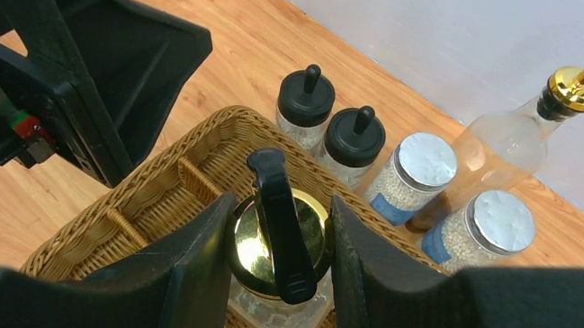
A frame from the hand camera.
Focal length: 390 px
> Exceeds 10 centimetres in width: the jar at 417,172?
no
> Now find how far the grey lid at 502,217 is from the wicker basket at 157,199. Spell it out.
thirty-six centimetres
